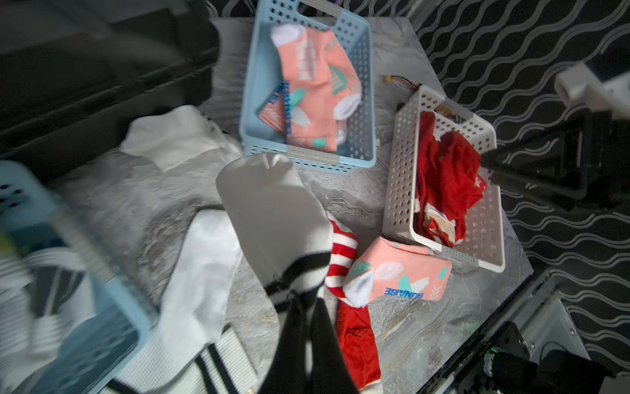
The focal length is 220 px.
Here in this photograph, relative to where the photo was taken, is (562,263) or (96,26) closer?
(96,26)

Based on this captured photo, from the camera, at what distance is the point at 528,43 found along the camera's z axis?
47.3 centimetres

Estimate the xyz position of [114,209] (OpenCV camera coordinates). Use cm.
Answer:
(-25.7, 2.8, 28.8)

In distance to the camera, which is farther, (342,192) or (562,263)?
(562,263)

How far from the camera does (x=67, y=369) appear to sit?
23.3 centimetres

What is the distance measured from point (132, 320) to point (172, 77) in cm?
23.9

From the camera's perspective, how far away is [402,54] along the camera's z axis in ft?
1.904

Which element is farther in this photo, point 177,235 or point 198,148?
point 198,148

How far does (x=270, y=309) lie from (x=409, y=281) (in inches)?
9.21

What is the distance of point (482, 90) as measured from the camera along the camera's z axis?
569 millimetres

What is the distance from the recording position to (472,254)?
433mm

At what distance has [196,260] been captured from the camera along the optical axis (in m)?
0.302

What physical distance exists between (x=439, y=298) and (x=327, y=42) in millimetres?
452

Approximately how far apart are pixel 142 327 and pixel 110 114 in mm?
213

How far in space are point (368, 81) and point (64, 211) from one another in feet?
1.418

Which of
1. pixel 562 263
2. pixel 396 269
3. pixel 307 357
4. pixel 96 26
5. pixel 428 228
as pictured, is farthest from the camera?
pixel 562 263

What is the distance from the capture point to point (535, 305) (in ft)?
1.634

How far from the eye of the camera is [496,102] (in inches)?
21.52

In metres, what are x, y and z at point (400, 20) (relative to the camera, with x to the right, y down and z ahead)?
(0.256, -0.441, 0.622)

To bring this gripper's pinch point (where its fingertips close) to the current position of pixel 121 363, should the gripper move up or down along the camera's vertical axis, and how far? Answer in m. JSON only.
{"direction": "down", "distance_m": 0.095}

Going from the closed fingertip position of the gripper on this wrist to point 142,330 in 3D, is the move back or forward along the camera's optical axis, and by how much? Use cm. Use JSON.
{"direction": "forward", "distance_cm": 10.6}

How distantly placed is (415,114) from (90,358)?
1.865 ft

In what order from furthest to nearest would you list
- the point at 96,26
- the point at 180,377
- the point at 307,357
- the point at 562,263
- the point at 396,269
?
the point at 562,263 > the point at 396,269 > the point at 180,377 > the point at 96,26 > the point at 307,357

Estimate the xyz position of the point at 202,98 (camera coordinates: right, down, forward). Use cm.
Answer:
(-17.0, -13.2, 34.9)

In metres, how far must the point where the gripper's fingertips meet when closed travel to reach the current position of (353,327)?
0.299

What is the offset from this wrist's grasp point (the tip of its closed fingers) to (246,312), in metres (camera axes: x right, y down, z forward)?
(-0.090, 0.113, 0.214)

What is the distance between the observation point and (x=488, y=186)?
44.9 centimetres
